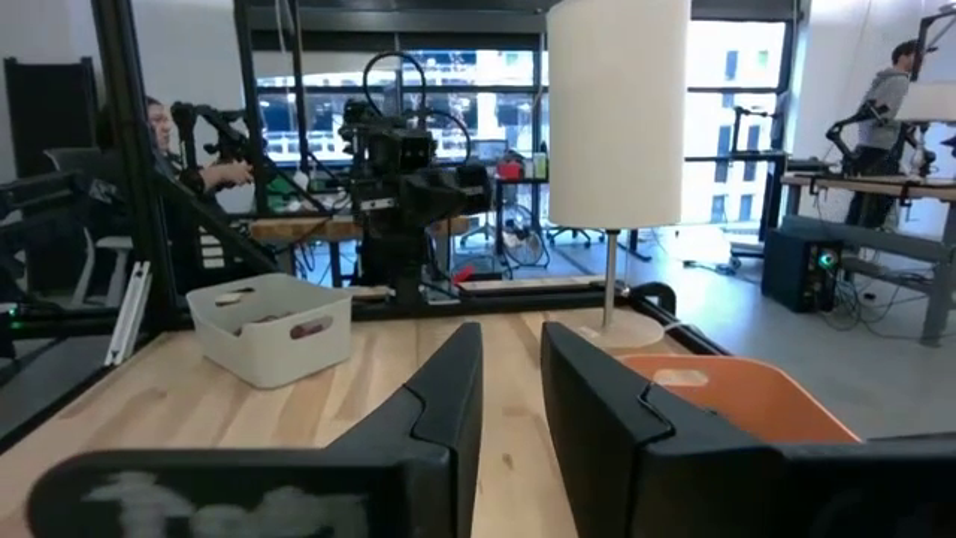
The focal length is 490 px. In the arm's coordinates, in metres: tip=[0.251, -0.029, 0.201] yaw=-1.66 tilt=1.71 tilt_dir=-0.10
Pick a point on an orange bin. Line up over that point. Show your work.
Orange bin: pixel (732, 386)
Going straight down, the gripper lands: below the picture
Offset right in the picture ≈ 0.206 m
Offset up in the picture ≈ 0.282 m
Picture right, in the arm's axes = (cos(yaw), sin(yaw)) = (cos(-1.66), sin(-1.66)) = (-0.089, -0.996)
Picture up, in the arm's axes = (-sin(yaw), cos(yaw)) = (0.996, -0.089)
Move = offset right × picture right + offset up × picture up = 0.206 × (-0.089, -0.996) + 0.282 × (0.996, -0.089) = (0.263, -0.230) m
Goal = tip + move = (0.251, -0.029) + (0.263, -0.230) = (0.514, -0.259) m
Distance to move = √(0.263² + (-0.230)²) = 0.349 m
Lined up before moving (within 0.02 m)? 0.349 ≥ 0.02, so no
